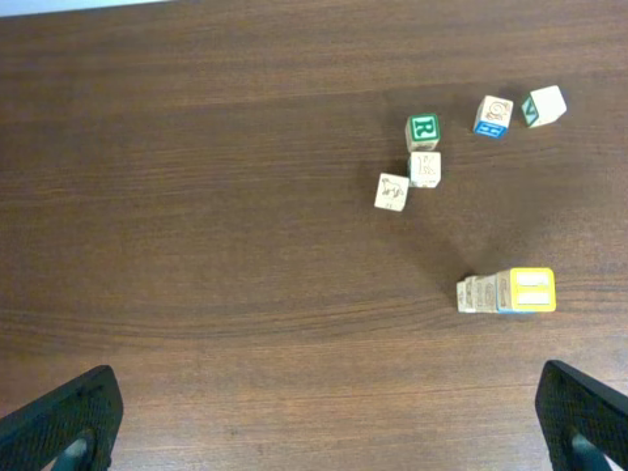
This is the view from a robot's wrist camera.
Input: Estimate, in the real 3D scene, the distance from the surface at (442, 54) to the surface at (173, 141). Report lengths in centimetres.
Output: ~33.2 cm
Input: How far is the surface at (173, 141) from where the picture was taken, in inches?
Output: Close to 19.7 in.
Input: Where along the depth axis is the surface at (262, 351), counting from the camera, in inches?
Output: 17.6 in or so.
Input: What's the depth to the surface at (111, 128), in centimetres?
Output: It's 51.2 cm away.
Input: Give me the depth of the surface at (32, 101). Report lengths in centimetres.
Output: Maybe 52.9 cm.
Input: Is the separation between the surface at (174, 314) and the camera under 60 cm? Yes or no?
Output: yes
